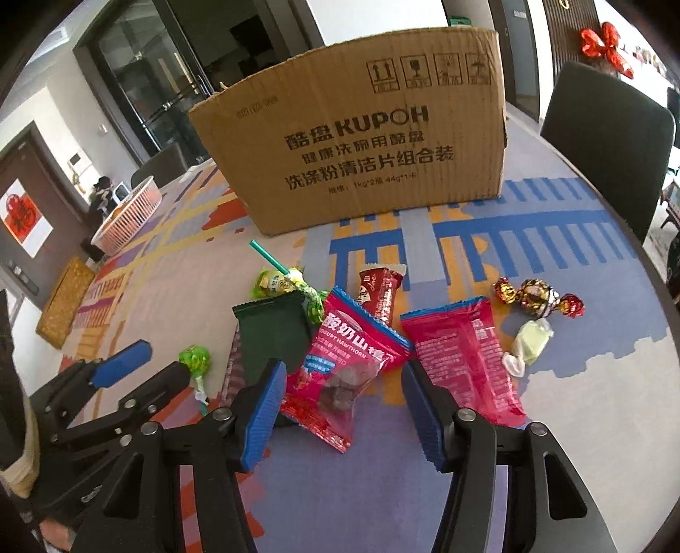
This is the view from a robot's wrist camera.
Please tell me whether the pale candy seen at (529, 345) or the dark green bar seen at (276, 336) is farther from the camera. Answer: the dark green bar
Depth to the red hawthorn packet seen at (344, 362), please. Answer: roughly 12.4 cm
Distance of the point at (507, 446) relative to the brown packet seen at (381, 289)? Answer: roughly 11.3 cm
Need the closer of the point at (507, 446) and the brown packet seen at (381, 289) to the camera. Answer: the point at (507, 446)
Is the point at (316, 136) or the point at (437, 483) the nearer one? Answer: the point at (437, 483)
